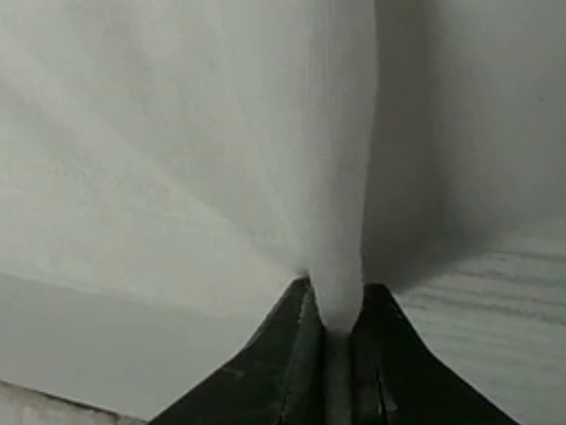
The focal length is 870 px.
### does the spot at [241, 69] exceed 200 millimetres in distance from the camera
No.

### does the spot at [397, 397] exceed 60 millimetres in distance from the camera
Yes.

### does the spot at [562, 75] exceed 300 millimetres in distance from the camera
No.

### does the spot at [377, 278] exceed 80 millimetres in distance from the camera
Yes.

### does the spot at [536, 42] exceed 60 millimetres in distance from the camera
Yes.

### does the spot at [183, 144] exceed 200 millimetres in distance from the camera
No.

